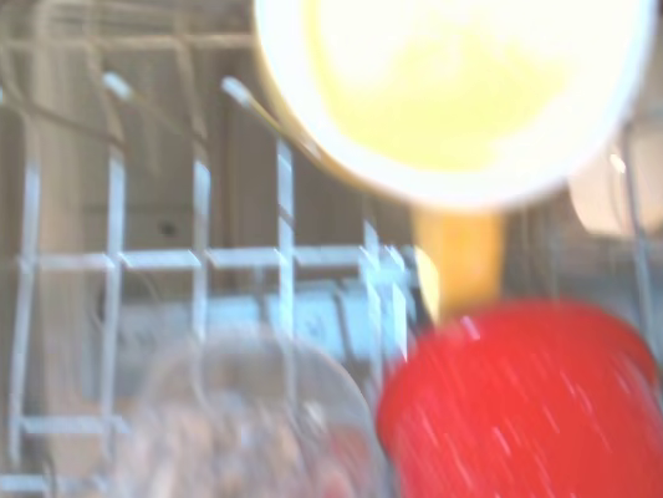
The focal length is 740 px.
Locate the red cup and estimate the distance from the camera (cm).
(539, 435), 19.7 centimetres

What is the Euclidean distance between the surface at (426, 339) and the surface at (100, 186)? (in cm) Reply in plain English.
Going straight from the surface at (426, 339) to the surface at (100, 186) covers 22.1 centimetres.

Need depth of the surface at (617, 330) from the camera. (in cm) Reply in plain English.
The range from the camera to the surface at (617, 330) is 22.8 centimetres.

